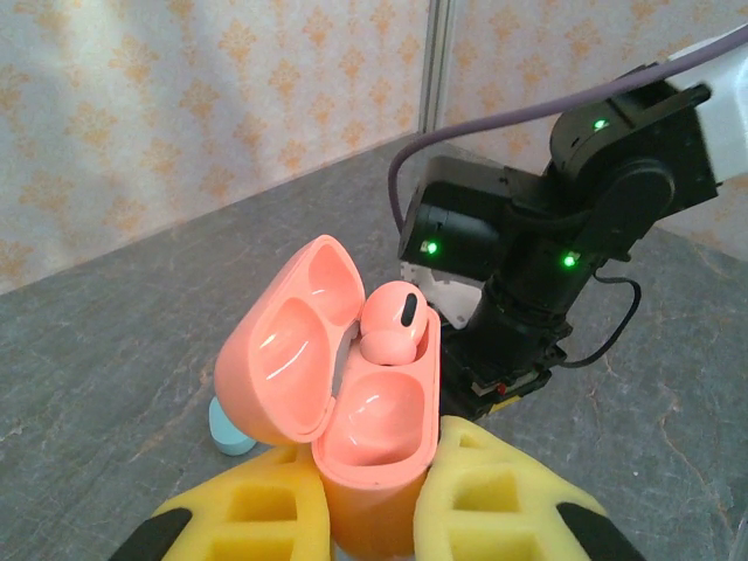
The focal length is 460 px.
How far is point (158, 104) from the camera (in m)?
0.590
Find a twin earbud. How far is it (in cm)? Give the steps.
Position in the image: (393, 314)
Edges: (360, 323), (427, 323)
Apparent size = 427 - 360 = 67 px
Physical size: about 1.5 cm
Depth = focal length * physical size / apparent size = 460 * 1.5 / 67 = 10.3 cm
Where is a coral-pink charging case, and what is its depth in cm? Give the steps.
Position in the image: (372, 437)
Edges: (252, 309), (436, 442)
Apparent size = sqrt((436 - 252)^2 + (442 - 309)^2) = 227 px
Physical size: about 3.8 cm
Depth = focal length * physical size / apparent size = 460 * 3.8 / 227 = 7.7 cm
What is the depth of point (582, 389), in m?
0.463
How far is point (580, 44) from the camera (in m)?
0.716
